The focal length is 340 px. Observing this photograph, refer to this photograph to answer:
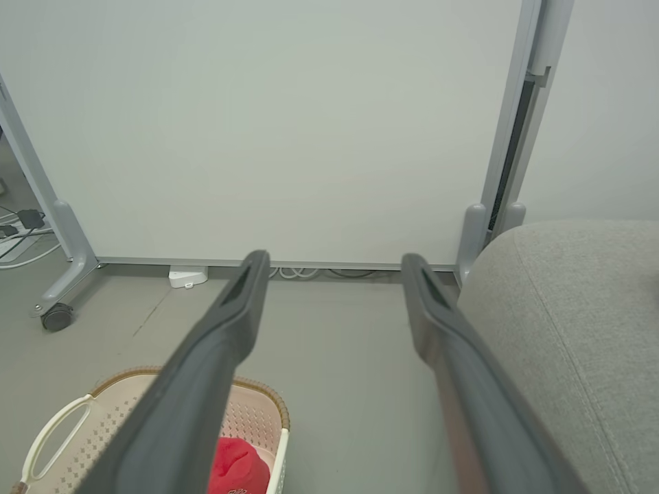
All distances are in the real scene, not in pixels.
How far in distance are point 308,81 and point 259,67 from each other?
0.290 ft

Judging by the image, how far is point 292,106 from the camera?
0.612m

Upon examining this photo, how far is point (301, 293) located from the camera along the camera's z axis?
840mm

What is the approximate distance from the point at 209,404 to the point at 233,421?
0.501 m

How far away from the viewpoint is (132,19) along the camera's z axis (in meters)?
0.556

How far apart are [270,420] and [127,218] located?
1.965 ft

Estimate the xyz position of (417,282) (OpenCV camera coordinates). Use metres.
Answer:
(0.024, 0.010, 0.091)

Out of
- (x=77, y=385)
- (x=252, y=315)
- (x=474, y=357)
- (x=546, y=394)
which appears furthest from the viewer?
(x=77, y=385)

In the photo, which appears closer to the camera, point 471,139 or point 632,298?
point 632,298

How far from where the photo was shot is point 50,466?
1.288 feet

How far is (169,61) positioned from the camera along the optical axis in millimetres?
588

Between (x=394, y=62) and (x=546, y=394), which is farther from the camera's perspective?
(x=394, y=62)

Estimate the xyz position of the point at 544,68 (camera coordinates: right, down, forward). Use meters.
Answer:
(0.358, -0.299, 0.536)

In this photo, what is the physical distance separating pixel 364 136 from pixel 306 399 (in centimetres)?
49.6

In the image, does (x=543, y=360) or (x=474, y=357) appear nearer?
(x=474, y=357)

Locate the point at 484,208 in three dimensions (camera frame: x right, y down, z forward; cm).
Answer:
(32.2, -8.0, 68.6)

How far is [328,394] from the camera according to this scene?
0.611 meters

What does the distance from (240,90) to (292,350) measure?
51.2 cm

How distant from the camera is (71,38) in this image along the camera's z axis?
1.900 ft

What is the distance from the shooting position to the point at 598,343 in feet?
0.855

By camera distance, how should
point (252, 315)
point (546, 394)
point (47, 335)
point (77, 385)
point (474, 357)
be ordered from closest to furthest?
point (474, 357) < point (252, 315) < point (546, 394) < point (77, 385) < point (47, 335)

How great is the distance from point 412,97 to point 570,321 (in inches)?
17.64

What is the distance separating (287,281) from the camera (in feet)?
2.900
